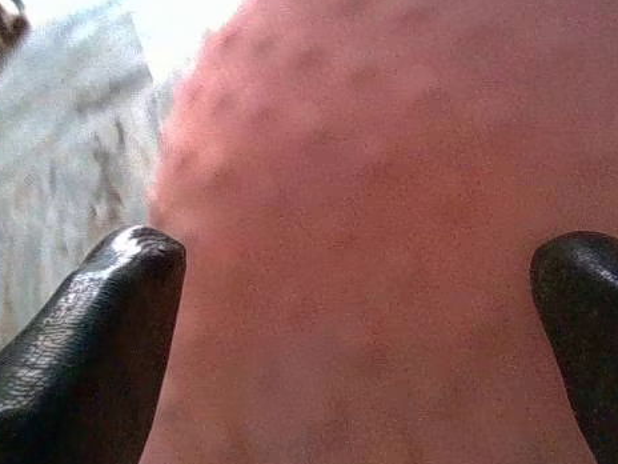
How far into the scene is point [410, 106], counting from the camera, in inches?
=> Relative to the camera, point [410, 106] sits at a depth of 4.6 in.
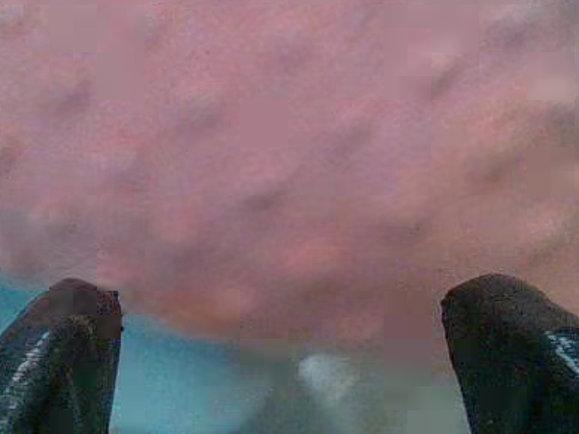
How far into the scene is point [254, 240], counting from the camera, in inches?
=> Relative to the camera, point [254, 240] sits at a depth of 4.6 in.
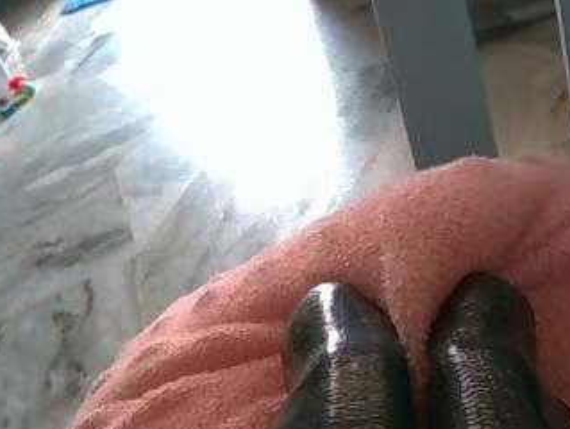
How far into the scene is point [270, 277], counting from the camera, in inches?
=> Relative to the camera, point [270, 277] sits at a depth of 5.0 in.
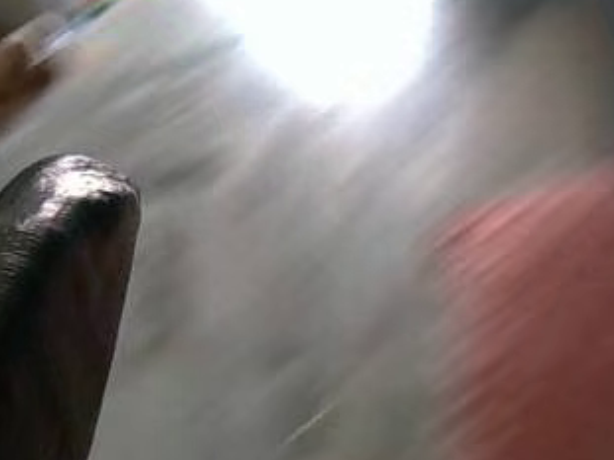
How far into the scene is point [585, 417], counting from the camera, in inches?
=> Relative to the camera, point [585, 417] sits at a depth of 12.3 in.
